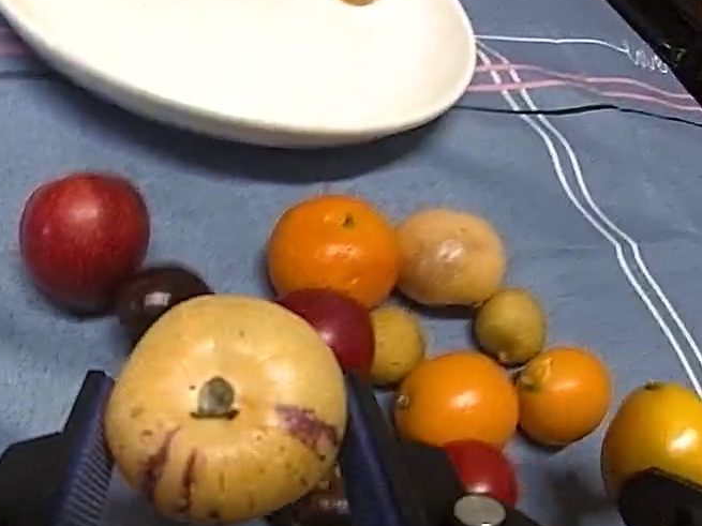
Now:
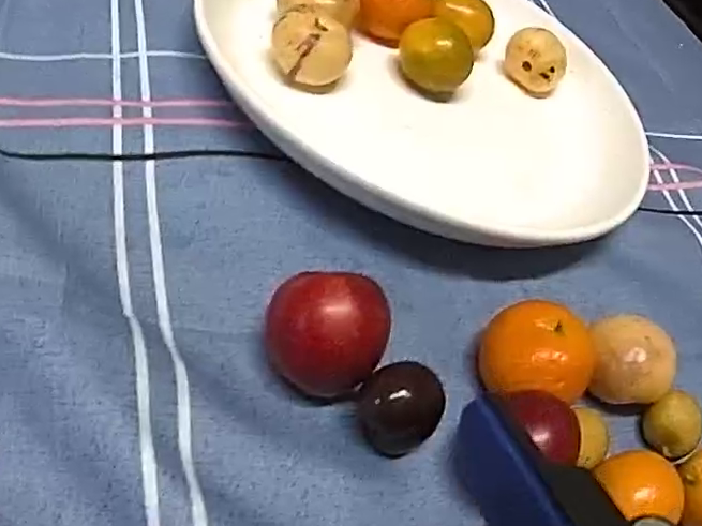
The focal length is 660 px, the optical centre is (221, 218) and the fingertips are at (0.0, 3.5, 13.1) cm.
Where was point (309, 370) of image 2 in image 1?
[57, 277]
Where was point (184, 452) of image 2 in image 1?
out of view
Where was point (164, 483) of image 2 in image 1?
out of view
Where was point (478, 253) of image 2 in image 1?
[278, 157]
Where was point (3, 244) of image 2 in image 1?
out of view
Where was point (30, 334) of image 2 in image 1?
out of view
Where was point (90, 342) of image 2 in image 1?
out of view
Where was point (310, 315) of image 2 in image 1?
[55, 219]
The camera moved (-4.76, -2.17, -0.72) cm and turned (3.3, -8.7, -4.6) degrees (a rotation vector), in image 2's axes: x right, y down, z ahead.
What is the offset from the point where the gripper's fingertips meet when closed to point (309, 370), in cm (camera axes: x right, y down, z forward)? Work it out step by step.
Same point in image 1: (57, 277)
Lens distortion: small
Corrected for the turn = (57, 277) rotated by (-3.3, 8.7, 4.6) degrees = (154, 304)
Parallax in x = 154 − 309 = -155 px
Pixels from centre = 154 − 221 = -67 px
Depth = (focal length × move right − pixels from centre × move ahead) ÷ parallax = (660 × (-4.76) − (-67) × (-0.72)) ÷ (-155) = (-3141.6 − 48.24) ÷ (-155) = -3189.84 ÷ (-155) = 20.6 cm
Right of the camera ≈ 2.8 cm
Down from the camera ≈ 4.9 cm
Offset = (right, down, depth) − fingertips = (2.8, 4.9, 20.6) − (0.0, 3.5, 13.1) = (2.8, 1.4, 7.5) cm
Between the fingers? no
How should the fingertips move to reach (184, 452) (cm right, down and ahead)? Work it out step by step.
Same point in image 1: out of view, so can't triangulate
Estimated depth ≈ 18.7 cm
Right of the camera ≈ -1.1 cm
Down from the camera ≈ 7.0 cm
Offset = (right, down, depth) − fingertips = (-1.1, 7.0, 18.7) − (0.0, 3.5, 13.1) = (-1.1, 3.5, 5.6) cm
Between the fingers? no
